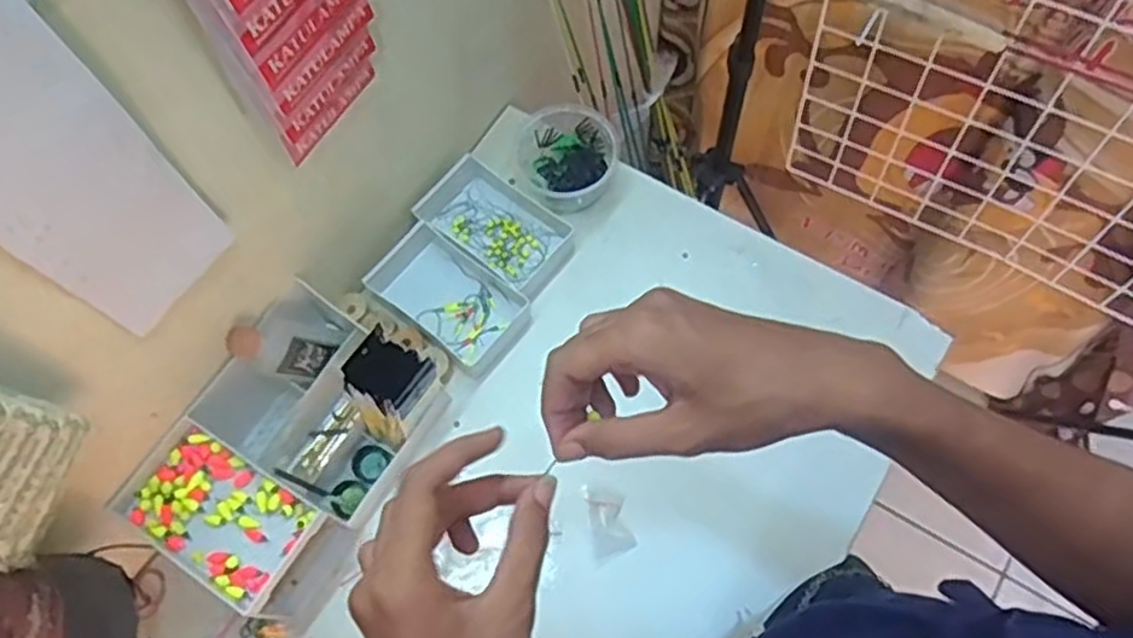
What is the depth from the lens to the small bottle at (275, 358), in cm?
68.8
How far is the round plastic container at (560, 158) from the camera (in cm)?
81.4
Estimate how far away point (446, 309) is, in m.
0.76
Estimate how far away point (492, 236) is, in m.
0.78
